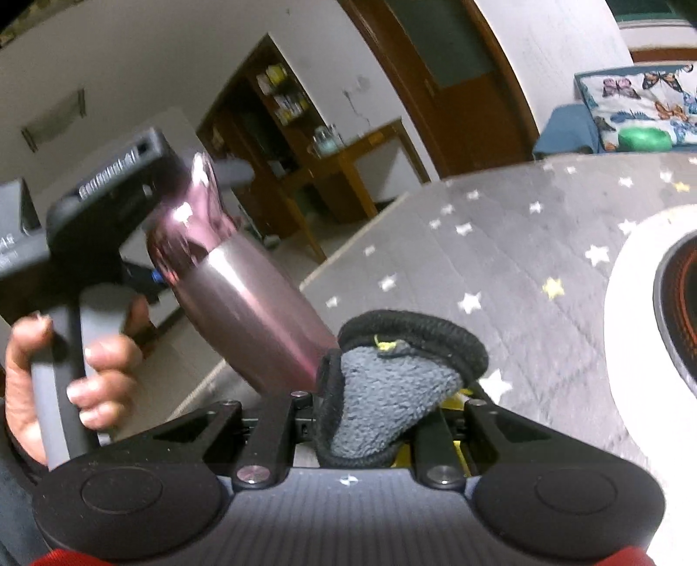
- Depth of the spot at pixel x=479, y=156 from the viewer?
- 82.6 in
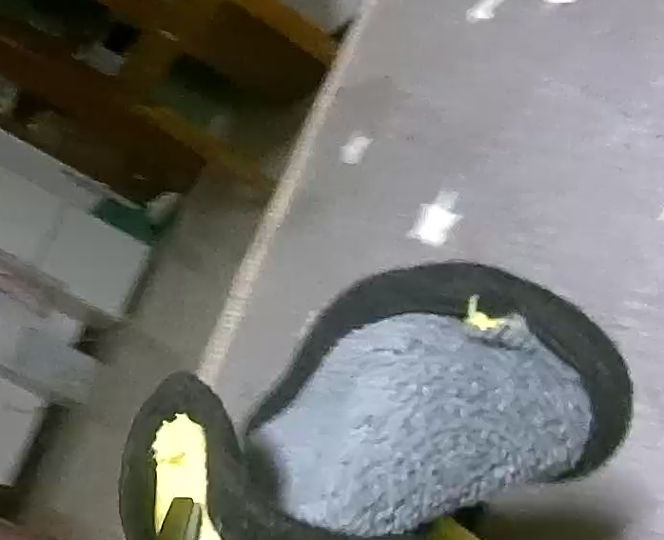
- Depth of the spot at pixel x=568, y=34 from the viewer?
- 11.2 in
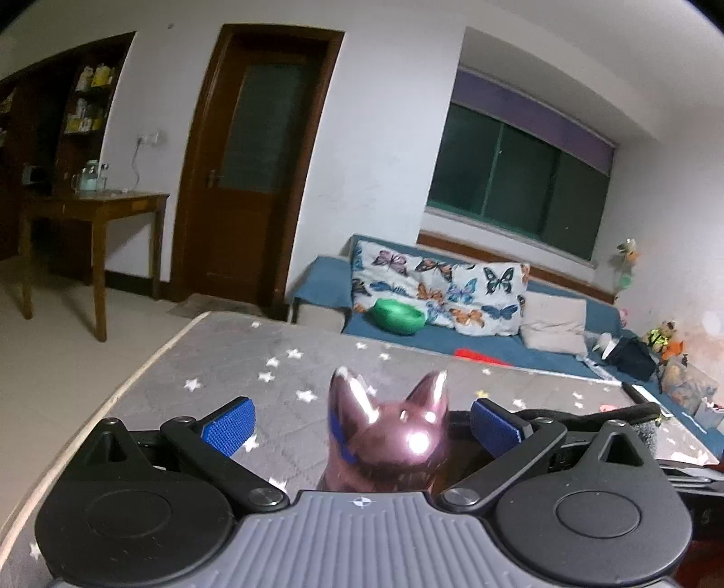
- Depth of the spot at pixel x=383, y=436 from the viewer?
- 4.3 in
